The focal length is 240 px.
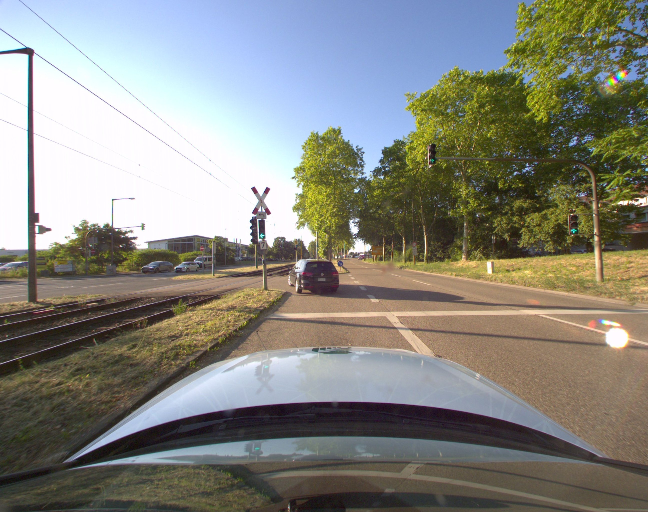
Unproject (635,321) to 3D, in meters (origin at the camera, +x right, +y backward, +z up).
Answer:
(6.91, -5.45, -1.49)

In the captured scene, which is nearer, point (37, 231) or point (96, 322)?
point (96, 322)

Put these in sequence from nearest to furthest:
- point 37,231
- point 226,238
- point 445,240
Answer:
1. point 37,231
2. point 445,240
3. point 226,238

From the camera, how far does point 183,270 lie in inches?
1334

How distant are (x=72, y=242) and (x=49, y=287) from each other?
735 inches

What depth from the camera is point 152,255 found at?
41.4m

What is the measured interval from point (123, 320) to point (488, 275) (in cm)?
1810

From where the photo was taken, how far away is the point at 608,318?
5747 mm

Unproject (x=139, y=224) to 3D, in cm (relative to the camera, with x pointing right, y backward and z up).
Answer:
(-2249, -2887, 353)

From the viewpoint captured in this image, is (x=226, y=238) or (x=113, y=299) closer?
(x=113, y=299)

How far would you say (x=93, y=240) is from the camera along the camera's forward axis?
96.0ft

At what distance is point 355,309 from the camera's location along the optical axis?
23.2 ft

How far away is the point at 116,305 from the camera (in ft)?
30.2

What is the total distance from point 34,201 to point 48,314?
491cm

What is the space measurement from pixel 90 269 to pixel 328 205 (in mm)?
31699

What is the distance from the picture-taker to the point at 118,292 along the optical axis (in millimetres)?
12870

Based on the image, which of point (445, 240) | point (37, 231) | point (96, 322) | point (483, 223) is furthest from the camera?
point (445, 240)

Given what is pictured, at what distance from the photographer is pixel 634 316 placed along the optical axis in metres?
5.82

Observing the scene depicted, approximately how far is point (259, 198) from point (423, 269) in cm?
2002

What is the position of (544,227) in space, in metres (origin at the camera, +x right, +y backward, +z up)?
(18.52, -20.82, 2.28)

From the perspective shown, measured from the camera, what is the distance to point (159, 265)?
34.8 meters

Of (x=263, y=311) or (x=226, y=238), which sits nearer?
(x=263, y=311)

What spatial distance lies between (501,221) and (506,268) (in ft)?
26.9
